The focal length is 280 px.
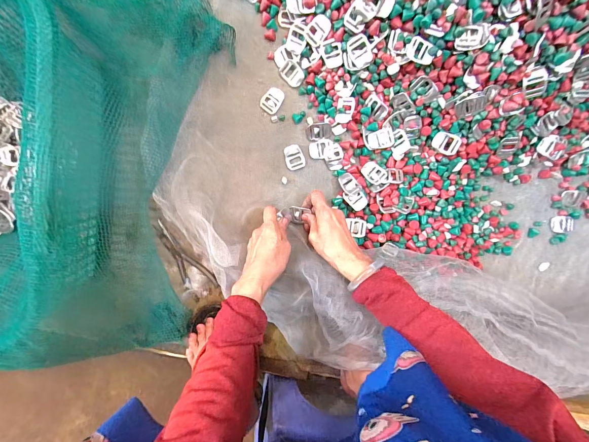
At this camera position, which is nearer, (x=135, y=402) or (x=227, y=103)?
(x=135, y=402)

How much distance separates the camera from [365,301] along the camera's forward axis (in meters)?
0.360

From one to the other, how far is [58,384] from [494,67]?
1078 mm

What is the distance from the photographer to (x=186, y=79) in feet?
1.365

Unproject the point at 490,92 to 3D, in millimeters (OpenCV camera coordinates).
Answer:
(281, -185, 406)

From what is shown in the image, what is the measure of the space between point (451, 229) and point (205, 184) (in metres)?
0.399

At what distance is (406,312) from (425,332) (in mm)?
27

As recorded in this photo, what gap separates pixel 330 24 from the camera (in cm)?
41.0

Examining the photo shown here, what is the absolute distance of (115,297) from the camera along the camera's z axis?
1.573 feet

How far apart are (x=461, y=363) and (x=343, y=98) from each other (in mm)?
381

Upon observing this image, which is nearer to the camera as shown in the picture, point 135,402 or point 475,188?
point 135,402

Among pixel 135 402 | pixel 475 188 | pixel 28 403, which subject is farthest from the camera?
pixel 28 403

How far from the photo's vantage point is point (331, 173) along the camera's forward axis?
1.527ft

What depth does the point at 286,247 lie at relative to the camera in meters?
0.397

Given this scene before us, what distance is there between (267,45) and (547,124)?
0.444 m

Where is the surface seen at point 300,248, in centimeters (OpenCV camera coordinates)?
(1.0, 4.3, 44.4)

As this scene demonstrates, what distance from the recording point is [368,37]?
1.306 ft

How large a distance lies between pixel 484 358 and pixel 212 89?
0.490m

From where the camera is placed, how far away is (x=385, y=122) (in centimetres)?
44.6

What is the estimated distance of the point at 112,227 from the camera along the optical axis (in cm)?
47.5

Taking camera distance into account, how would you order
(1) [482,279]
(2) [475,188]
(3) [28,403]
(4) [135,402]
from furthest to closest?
(3) [28,403]
(2) [475,188]
(1) [482,279]
(4) [135,402]

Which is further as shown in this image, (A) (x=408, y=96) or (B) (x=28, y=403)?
(B) (x=28, y=403)

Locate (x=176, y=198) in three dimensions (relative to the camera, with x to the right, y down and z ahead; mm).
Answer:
(-180, -34, 432)
